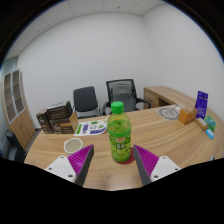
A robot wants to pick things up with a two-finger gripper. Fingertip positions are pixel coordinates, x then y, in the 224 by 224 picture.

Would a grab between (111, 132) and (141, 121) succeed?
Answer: No

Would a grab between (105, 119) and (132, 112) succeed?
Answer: Yes

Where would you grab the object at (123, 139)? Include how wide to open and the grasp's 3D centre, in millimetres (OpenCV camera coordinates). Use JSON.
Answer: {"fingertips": [[105, 114], [130, 117]], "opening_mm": 61, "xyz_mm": [11, 11, 203]}

